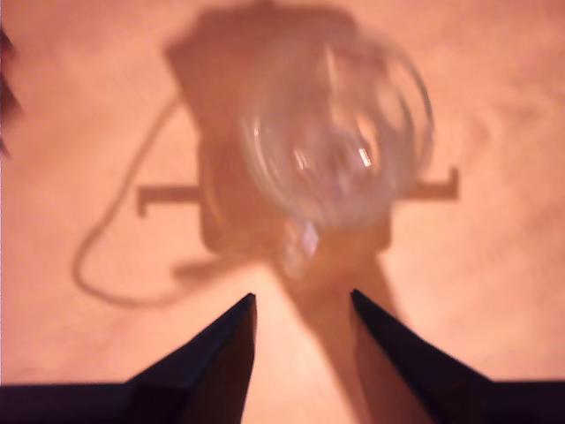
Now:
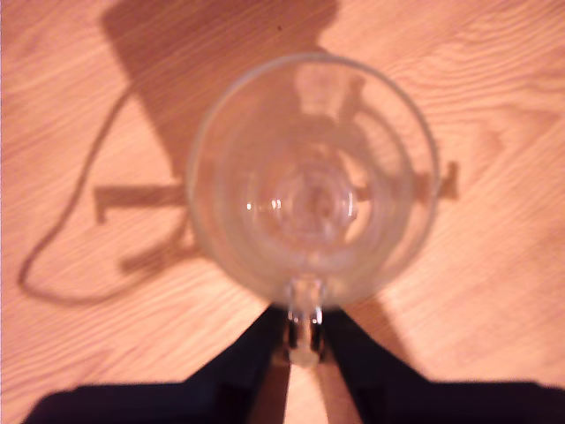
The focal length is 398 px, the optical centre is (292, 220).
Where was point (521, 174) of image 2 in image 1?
[510, 166]
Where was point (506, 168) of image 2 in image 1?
[496, 161]
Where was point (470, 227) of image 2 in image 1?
[466, 214]
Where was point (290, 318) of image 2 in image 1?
on the gripper
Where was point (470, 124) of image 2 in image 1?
[462, 123]
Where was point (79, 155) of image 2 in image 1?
[126, 160]
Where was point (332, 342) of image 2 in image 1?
on the gripper
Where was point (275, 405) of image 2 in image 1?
on the gripper
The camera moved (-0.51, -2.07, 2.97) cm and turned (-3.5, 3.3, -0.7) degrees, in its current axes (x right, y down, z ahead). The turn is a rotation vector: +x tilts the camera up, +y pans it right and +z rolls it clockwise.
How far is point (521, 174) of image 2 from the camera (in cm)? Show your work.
In image 1: (510, 166)
Lens distortion: small
Corrected for the turn = (510, 166) rotated by (3.5, -3.3, 0.7) degrees = (484, 145)
Shift in x = 484 − 521 = -37 px
Pixels from centre = 484 − 292 = 192 px
Depth = (focal length × move right − pixels from centre × move ahead) ÷ shift = (398 × (-0.51) − 192 × 2.97) ÷ (-37) = (-202.98 − 570.24) ÷ (-37) = -773.22 ÷ (-37) = 20.9 cm
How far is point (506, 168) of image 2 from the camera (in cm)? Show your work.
In image 1: (496, 161)
Lens distortion: small
Corrected for the turn = (496, 161) rotated by (3.5, -3.3, 0.7) degrees = (471, 140)
Shift in x = 471 − 506 = -35 px
Pixels from centre = 471 − 292 = 179 px
Depth = (focal length × move right − pixels from centre × move ahead) ÷ shift = (398 × (-0.51) − 179 × 2.97) ÷ (-35) = (-202.98 − 531.63) ÷ (-35) = -734.61 ÷ (-35) = 21.0 cm
